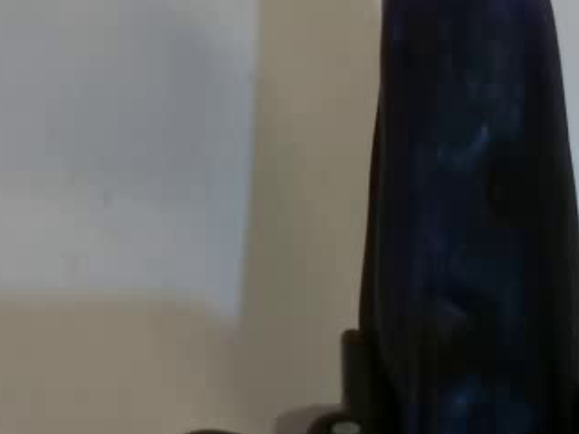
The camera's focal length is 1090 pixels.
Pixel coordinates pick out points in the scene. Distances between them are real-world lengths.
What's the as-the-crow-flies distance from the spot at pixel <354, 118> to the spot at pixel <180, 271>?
Straight line: 5.7 centimeters.

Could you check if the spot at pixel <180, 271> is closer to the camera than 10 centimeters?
No

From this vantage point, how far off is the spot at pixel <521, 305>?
Somewhere near 15.3 centimeters.

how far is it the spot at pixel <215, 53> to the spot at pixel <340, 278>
The distance is about 6.3 centimeters.

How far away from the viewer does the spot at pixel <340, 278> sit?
The spot at pixel <340, 278> sits about 26.6 centimeters away.

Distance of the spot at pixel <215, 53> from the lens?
It's about 26.8 centimeters away.

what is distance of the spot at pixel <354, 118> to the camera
Close to 26.9 centimeters.

